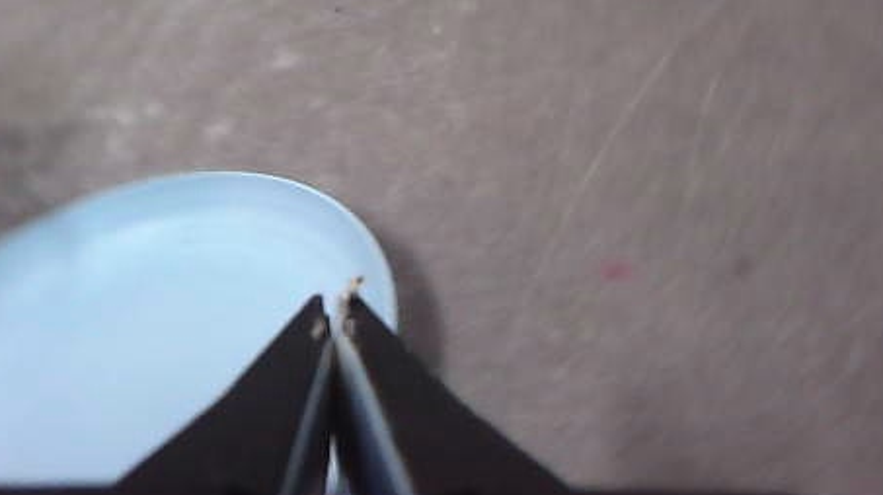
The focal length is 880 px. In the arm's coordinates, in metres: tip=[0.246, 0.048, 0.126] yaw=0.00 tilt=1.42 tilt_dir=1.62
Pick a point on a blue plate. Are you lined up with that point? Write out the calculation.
Blue plate: at (75, 345)
Spot straight below the gripper: below the image
Error right in the image ≈ -0.134 m
Error up in the image ≈ 0.144 m
Image right, in the arm's axes = (cos(yaw), sin(yaw)) = (cos(0.00), sin(0.00)) = (1.000, 0.000)
Image up, in the arm's axes = (-sin(yaw), cos(yaw)) = (0.000, 1.000)
Move = error right × image right + error up × image up = -0.134 × (1.000, 0.000) + 0.144 × (0.000, 1.000) = (-0.134, 0.144) m
Target = tip + move = (0.246, 0.048) + (-0.134, 0.144) = (0.112, 0.192) m
Length of the move = √((-0.134)² + 0.144²) = 0.197 m
Lined up (within 0.02 m)? 0.197 ≥ 0.02, so no
